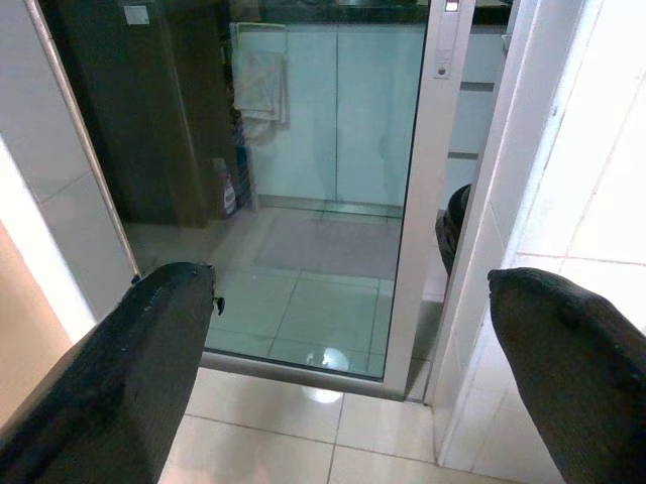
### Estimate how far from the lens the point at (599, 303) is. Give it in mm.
The camera is 73 millimeters from the point at (599, 303).

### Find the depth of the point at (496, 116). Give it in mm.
Looks like 541 millimeters.

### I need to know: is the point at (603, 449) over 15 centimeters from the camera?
No.

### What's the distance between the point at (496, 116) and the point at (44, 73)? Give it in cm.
Approximately 67.1 centimeters.

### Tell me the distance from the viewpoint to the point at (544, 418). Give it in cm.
Approximately 8.0 centimeters.

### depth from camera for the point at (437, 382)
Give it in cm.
That's 86.3 centimeters.

